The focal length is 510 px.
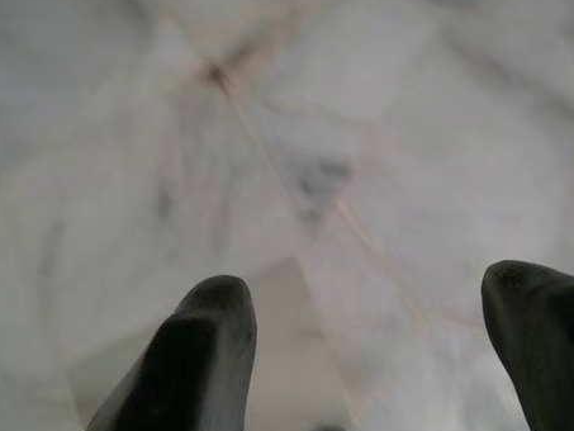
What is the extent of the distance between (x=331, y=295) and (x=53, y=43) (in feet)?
2.064

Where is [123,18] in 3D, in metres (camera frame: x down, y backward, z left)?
(-0.329, -0.888, 0.271)

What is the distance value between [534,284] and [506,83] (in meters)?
0.798

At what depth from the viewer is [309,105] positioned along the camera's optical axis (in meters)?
0.807

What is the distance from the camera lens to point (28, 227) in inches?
32.69

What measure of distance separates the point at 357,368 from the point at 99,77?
614mm

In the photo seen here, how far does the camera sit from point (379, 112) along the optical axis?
0.796 m

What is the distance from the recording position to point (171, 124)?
2.710ft

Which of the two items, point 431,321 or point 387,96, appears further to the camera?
point 387,96

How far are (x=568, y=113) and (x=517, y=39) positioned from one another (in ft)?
0.466

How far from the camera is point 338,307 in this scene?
680 millimetres

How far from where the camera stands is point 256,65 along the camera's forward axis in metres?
0.837

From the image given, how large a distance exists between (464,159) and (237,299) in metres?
0.732

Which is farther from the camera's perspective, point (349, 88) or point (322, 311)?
point (349, 88)

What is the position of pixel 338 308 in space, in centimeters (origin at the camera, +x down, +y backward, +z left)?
(12.4, -68.0, -7.0)

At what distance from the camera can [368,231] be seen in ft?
2.349

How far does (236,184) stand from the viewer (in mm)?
772

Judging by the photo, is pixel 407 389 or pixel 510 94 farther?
pixel 510 94

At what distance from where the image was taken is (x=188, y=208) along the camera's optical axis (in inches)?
30.54

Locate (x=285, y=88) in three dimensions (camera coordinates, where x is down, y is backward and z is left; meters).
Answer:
(-0.200, -0.820, 0.001)

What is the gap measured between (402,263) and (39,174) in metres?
0.582
